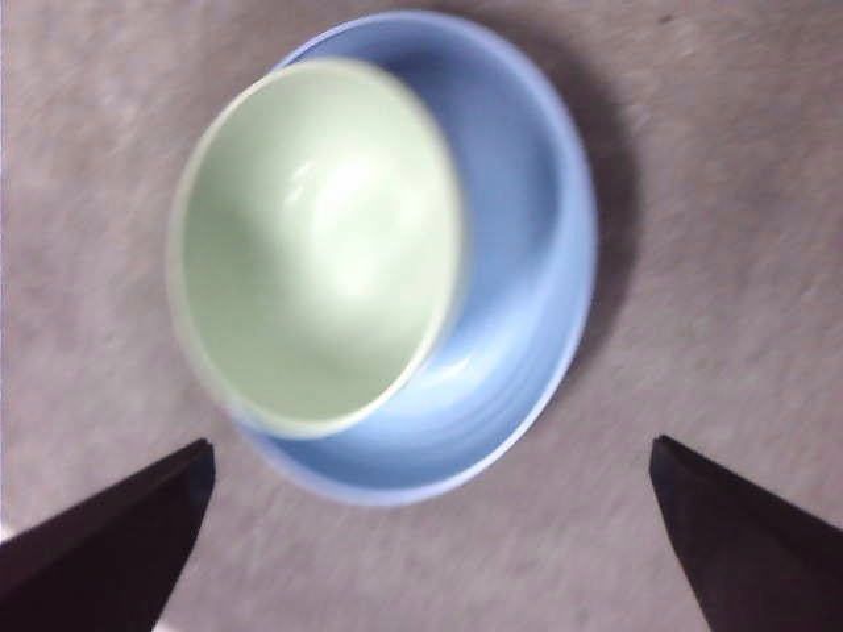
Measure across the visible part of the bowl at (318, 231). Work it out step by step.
Actual span ≈ 14.5 cm
Edges: (309, 436), (324, 59)
Span in pixels = √((324 − 309)² + (436 − 59)²) = 377 px
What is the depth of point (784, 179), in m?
0.202
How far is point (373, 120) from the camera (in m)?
0.250
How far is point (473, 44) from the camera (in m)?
0.230
